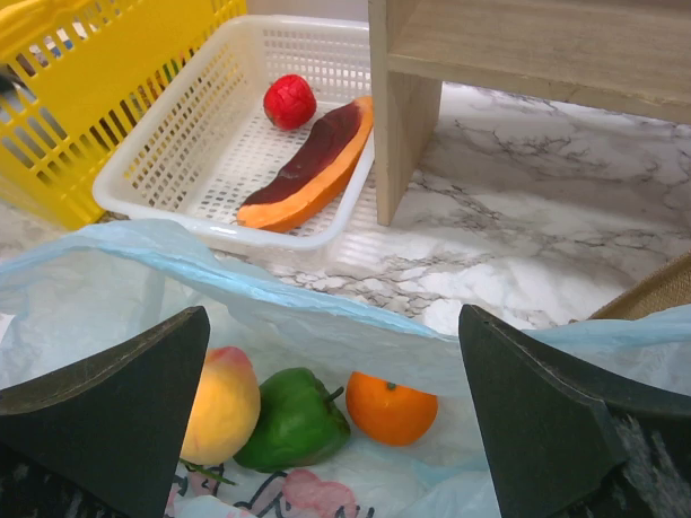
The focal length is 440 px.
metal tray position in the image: Can't see any metal tray.
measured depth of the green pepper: 0.339m.
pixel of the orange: (392, 407)
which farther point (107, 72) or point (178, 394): Point (107, 72).
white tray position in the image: (199, 145)
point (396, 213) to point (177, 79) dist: 0.305m.
